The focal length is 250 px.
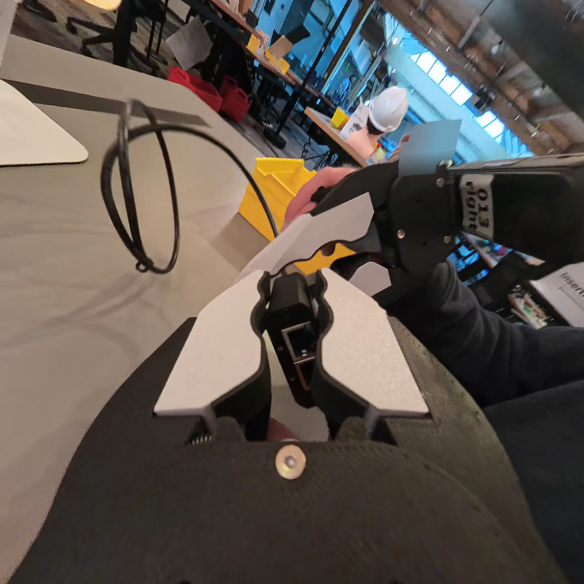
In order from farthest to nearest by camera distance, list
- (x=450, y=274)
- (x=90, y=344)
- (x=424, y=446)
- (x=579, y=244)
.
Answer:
1. (x=450, y=274)
2. (x=90, y=344)
3. (x=579, y=244)
4. (x=424, y=446)

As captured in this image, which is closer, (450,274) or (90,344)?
(90,344)

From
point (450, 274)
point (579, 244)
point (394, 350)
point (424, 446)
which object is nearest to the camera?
point (424, 446)

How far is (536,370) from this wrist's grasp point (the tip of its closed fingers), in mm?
353

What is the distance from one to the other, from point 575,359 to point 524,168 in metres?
0.31

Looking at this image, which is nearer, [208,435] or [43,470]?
[208,435]

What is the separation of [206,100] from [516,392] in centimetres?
300.6

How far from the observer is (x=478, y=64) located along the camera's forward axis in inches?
188.60

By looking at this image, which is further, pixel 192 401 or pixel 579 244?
pixel 579 244

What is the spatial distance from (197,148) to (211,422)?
609 millimetres

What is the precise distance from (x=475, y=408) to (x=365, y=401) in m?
0.03

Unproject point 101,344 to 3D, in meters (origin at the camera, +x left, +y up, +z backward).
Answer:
(0.162, -0.044, -0.208)

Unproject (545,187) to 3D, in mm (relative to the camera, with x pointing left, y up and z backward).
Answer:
(-108, 45, -104)

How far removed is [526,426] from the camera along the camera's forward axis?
24.5cm

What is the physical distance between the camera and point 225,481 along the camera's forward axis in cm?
4.6

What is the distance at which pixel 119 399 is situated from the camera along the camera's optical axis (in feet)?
0.21

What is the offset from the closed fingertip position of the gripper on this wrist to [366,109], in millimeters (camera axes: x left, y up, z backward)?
(-514, 1237, -1536)

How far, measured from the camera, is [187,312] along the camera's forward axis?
273 mm

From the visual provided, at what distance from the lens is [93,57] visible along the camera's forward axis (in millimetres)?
1977

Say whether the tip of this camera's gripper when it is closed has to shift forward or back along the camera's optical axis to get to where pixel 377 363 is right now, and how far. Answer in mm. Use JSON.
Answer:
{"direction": "back", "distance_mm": 69}

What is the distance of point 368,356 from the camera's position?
3.02 inches

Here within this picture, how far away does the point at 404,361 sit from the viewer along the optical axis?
7.5 centimetres

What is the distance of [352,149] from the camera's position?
1.59m

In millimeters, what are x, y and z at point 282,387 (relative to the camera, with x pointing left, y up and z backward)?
(11, -111, -284)

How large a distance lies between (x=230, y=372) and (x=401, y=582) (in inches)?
2.08

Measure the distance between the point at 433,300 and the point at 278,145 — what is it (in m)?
3.92

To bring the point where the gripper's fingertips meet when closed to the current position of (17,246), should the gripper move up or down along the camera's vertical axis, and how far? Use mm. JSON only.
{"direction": "up", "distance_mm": 30}
